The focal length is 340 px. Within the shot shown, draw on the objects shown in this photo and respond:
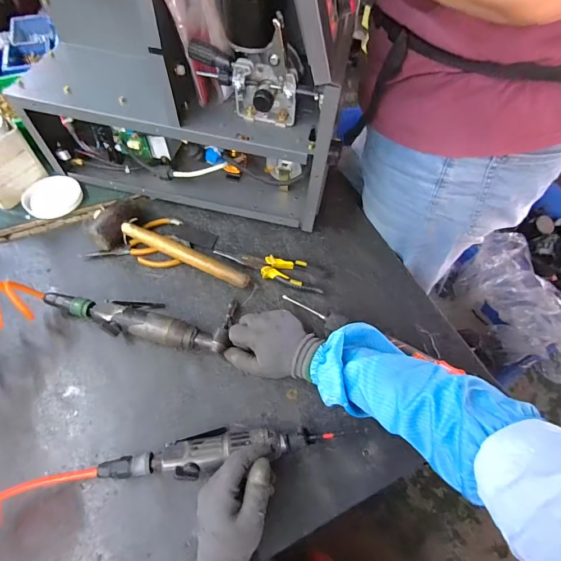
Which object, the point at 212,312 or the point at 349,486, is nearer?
the point at 349,486

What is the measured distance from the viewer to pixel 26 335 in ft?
1.717

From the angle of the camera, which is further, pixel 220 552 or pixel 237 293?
pixel 237 293

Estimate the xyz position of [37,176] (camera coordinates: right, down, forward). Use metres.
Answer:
(-0.466, -0.199, 0.645)

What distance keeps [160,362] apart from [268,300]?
19.4 cm

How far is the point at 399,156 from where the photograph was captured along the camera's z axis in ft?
1.640

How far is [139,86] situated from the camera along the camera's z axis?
56.2cm

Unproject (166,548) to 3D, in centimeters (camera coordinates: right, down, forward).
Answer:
(-13.1, 30.9, 38.8)

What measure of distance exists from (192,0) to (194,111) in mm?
133

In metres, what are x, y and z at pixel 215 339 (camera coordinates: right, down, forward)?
(-0.097, 0.087, 0.501)

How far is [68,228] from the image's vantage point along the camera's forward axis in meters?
0.626

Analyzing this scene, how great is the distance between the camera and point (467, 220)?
50.9 centimetres

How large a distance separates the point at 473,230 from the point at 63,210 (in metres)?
0.718

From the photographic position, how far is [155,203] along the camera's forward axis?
0.659 meters

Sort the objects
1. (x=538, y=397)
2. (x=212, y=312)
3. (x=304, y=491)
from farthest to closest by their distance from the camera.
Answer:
(x=538, y=397) → (x=212, y=312) → (x=304, y=491)

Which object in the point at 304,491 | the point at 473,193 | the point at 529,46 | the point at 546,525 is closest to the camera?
the point at 546,525

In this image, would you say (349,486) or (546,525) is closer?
(546,525)

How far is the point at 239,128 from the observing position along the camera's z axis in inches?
20.50

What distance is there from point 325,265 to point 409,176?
0.654 ft

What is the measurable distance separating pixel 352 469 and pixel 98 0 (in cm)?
77.8

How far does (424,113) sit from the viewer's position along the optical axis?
0.437 meters

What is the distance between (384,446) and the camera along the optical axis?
1.500 ft

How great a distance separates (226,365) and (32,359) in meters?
0.289
